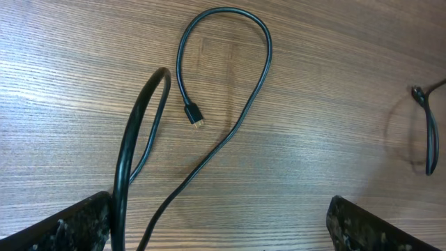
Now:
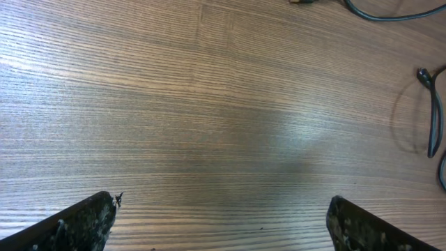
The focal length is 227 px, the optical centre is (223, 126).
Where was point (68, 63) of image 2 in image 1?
[79, 94]
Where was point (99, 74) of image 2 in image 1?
[107, 103]
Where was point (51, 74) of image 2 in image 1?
[63, 105]
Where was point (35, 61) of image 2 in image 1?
[49, 93]
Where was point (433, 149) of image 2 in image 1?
[431, 167]
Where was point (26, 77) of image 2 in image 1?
[40, 108]
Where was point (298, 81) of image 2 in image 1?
[295, 105]
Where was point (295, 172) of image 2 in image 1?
[296, 193]
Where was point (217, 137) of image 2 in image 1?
[218, 161]
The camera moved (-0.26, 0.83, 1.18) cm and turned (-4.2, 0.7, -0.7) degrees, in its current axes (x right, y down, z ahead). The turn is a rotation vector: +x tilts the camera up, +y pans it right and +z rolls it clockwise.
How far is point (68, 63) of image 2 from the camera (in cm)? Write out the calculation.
In image 1: (79, 94)
Lens distortion: small
Corrected for the turn = (79, 94) rotated by (4.2, -0.7, 0.7) degrees = (74, 75)
Parallax in y = 75 − 63 = 12 px
Pixels from centre = 75 − 126 = -51 px
Depth = (focal length × move down − pixels from centre × move ahead) / parallax = (227 × 0.83 − (-51) × 1.18) / 12 = (188.41 − (-60.18)) / 12 = 248.59 / 12 = 20.7 cm
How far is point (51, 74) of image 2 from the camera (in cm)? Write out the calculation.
In image 1: (63, 105)
Lens distortion: small
Corrected for the turn = (63, 105) rotated by (4.2, -0.7, 0.7) degrees = (58, 86)
Parallax in y = 86 − 74 = 12 px
Pixels from centre = 86 − 126 = -40 px
Depth = (focal length × move down − pixels from centre × move ahead) / parallax = (227 × 0.83 − (-40) × 1.18) / 12 = (188.41 − (-47.2)) / 12 = 235.61 / 12 = 19.6 cm
